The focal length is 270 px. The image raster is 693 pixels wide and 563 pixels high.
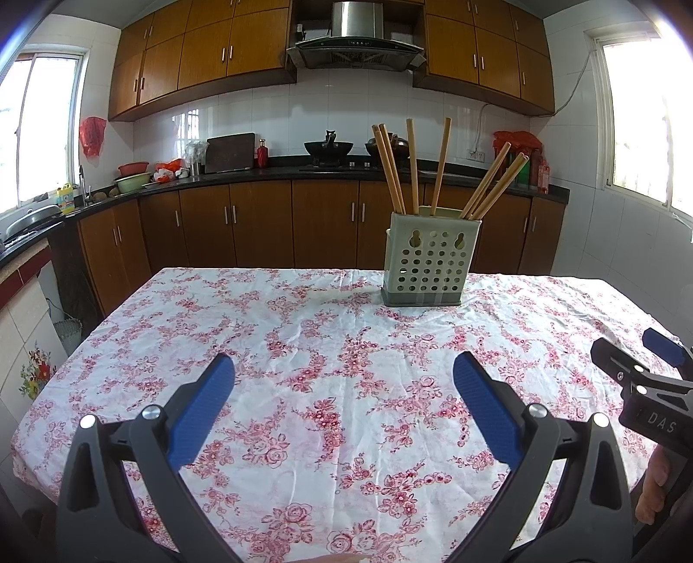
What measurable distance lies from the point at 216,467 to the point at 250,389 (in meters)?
0.092

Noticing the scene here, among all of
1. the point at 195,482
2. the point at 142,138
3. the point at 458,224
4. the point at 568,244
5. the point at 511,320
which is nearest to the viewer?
the point at 195,482

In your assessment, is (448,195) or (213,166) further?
(213,166)

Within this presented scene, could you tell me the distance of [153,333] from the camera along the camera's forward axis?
0.297 metres

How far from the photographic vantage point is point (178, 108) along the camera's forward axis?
1.550 meters

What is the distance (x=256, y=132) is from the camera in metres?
1.697

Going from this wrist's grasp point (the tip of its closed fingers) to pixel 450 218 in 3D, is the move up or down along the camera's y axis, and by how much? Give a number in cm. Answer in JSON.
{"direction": "up", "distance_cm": 11.9}

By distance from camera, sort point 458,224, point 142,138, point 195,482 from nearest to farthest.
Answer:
point 195,482 → point 458,224 → point 142,138

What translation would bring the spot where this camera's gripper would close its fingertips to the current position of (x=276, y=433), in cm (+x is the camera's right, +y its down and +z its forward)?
(-5.7, 9.4, 6.5)

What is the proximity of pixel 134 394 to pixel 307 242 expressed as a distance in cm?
135.9

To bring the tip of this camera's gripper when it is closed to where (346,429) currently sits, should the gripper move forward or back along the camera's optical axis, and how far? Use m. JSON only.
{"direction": "forward", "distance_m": 0.073}

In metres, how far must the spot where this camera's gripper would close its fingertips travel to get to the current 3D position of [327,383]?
0.140

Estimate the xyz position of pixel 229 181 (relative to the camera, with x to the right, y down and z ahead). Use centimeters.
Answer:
(-65.9, -57.6, 134.3)

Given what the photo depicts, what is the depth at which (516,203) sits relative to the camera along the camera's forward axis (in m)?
1.387

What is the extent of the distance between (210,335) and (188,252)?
1501 millimetres

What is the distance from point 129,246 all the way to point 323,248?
1302 mm

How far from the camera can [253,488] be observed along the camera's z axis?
145mm

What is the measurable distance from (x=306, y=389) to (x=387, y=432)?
88 millimetres

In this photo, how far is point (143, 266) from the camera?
1.474 m

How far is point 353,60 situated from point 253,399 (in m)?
1.959

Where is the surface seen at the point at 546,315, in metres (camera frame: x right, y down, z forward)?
(0.353, 0.058, 0.366)

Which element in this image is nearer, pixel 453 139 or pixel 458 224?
pixel 458 224

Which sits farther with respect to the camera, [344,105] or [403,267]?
[344,105]

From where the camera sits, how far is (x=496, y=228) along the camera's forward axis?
146.7 centimetres

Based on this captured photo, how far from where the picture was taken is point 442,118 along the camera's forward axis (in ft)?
5.419

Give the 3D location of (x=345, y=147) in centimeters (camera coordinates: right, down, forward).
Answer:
(0.4, -81.5, 145.6)

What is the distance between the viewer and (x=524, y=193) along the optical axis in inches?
53.52
